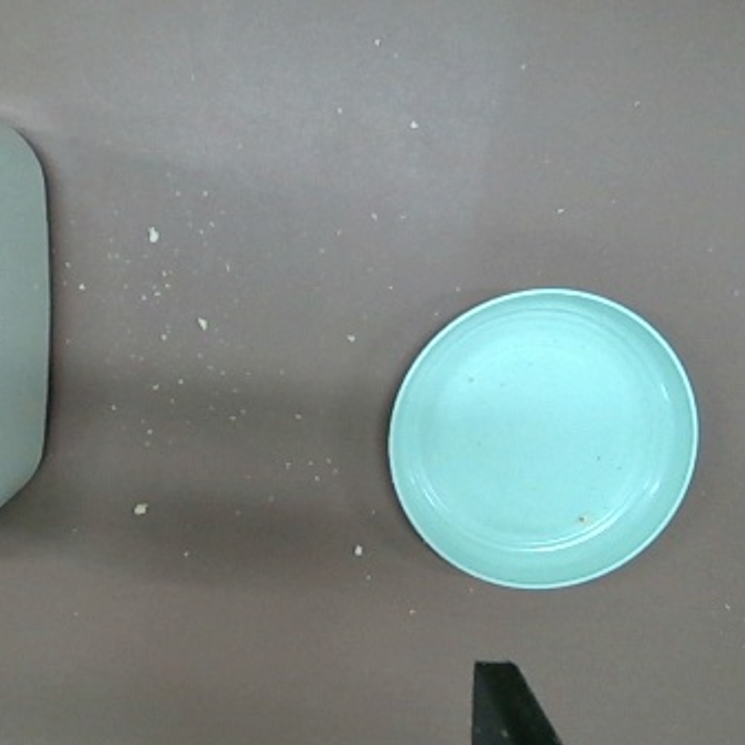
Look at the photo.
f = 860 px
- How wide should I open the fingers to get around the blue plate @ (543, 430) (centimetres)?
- I'd say 20 cm.
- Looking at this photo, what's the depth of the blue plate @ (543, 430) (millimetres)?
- 568 mm, roughly.
